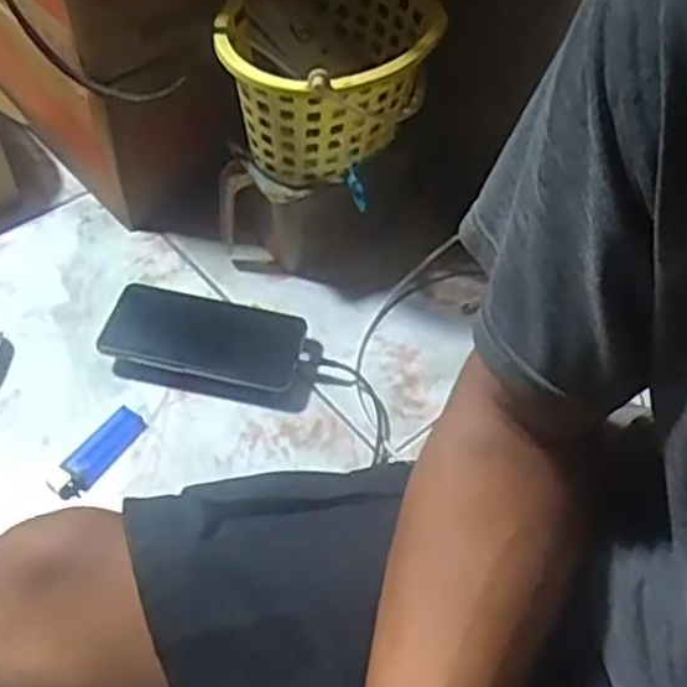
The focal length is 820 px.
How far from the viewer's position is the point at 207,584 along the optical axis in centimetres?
42.6

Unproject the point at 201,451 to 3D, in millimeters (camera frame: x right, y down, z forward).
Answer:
(-108, 82, 628)

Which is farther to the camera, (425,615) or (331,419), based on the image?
(331,419)

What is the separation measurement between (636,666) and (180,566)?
23.0 centimetres

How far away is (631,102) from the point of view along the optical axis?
0.241 metres

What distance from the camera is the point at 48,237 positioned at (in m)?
0.756

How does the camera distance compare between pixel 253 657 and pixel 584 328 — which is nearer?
pixel 584 328

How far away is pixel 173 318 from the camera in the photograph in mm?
662

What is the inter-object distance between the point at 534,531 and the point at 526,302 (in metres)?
0.115

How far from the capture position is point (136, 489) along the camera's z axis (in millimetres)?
611

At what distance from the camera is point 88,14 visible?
54.7 cm

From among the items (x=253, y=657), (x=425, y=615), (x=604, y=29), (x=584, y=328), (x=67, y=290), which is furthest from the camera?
(x=67, y=290)

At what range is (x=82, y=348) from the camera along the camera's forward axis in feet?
2.237

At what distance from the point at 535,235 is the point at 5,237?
0.581 meters

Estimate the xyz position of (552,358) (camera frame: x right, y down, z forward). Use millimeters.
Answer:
(87, 6, 341)

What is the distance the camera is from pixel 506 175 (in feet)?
1.203

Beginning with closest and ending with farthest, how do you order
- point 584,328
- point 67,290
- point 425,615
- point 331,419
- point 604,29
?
1. point 604,29
2. point 584,328
3. point 425,615
4. point 331,419
5. point 67,290

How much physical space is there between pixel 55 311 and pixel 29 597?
1.054ft

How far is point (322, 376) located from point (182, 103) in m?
0.239

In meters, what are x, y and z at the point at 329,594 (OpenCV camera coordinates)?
(-0.007, 0.132, 0.435)

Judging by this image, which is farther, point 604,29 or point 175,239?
point 175,239

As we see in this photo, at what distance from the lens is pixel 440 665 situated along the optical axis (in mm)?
366

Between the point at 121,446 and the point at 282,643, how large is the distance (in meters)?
0.248
